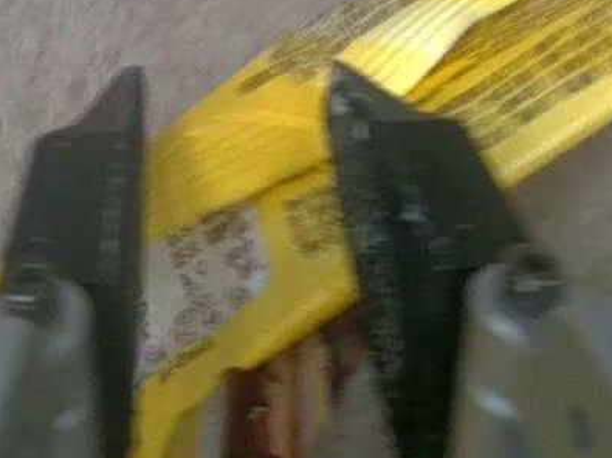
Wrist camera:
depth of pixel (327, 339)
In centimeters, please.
13
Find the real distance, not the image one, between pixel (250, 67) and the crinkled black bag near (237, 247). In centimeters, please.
Not in view.
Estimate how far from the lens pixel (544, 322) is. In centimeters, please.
9
